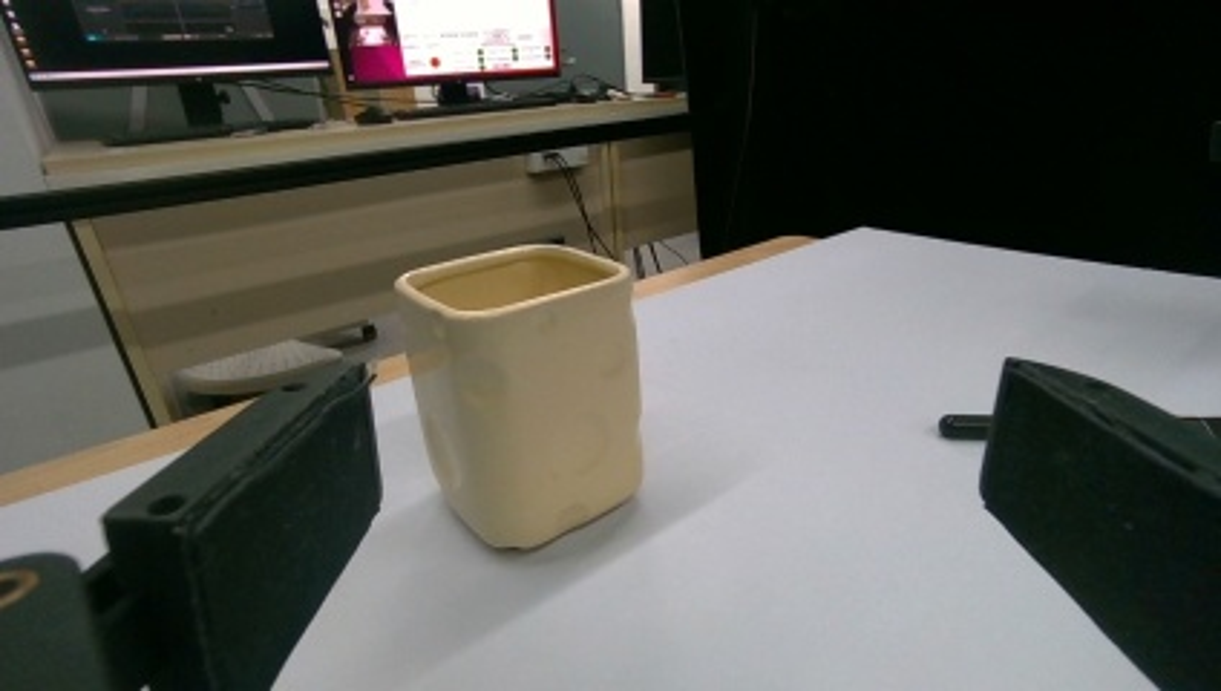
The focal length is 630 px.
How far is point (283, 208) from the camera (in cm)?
131.2
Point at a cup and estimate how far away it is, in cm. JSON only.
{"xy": [522, 395], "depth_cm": 23.2}
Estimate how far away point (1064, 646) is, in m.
0.203
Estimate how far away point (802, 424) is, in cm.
34.1
